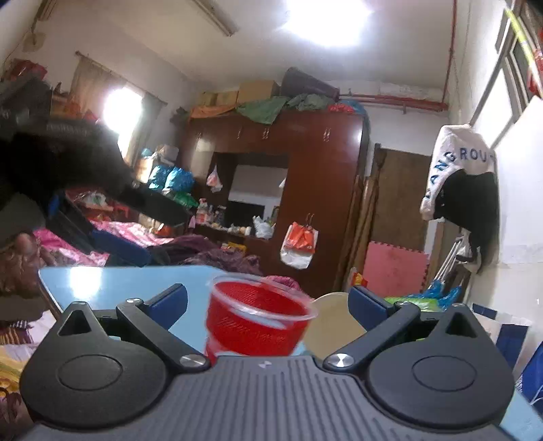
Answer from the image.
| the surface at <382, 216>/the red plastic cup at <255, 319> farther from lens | surface at <382, 216> |
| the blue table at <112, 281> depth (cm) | 29.3 |
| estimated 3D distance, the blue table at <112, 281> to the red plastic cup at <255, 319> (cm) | 25.9 |
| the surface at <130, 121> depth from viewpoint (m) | 2.974 |
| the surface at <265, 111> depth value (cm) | 279.1 |
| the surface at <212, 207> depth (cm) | 311.5 |
